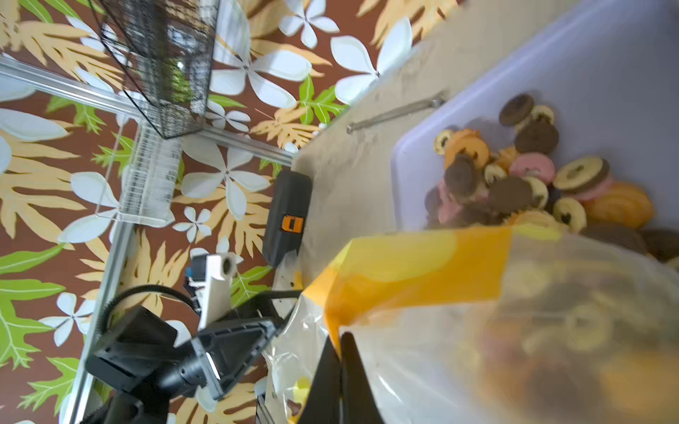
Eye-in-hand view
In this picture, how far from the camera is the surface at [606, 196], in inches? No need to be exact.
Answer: About 7in.
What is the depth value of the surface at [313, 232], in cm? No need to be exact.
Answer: The depth is 59cm.
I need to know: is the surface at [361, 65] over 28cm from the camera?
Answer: yes
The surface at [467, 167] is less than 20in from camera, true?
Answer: yes
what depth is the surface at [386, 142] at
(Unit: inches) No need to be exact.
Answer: Looks like 16in.
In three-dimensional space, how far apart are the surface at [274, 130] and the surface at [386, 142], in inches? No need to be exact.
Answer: About 18in.
